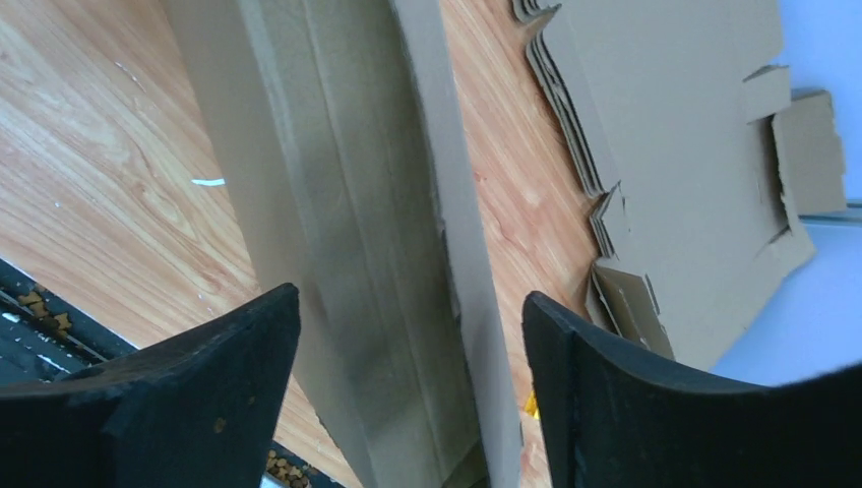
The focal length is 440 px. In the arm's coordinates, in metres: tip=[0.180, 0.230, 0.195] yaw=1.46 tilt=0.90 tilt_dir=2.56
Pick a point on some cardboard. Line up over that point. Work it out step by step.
Cardboard: pixel (321, 73)
Going straight down, the gripper lands at: (407, 293)
Gap right in the picture: about -0.029 m
Gap up in the picture: about 0.069 m
Picture right, in the arm's axes = (cos(yaw), sin(yaw)) = (cos(1.46), sin(1.46)) = (0.111, 0.994)
Picture up, in the arm's axes = (-sin(yaw), cos(yaw)) = (-0.994, 0.111)
Move = gap right * picture right + gap up * picture up = -0.029 * (0.111, 0.994) + 0.069 * (-0.994, 0.111) = (-0.072, -0.021) m
Target = tip + move = (0.180, 0.230) + (-0.072, -0.021) = (0.108, 0.209) m
Distance to move = sqrt((-0.072)^2 + (-0.021)^2) = 0.075 m
Lined up already (within 0.02 m)? 0.075 >= 0.02, so no
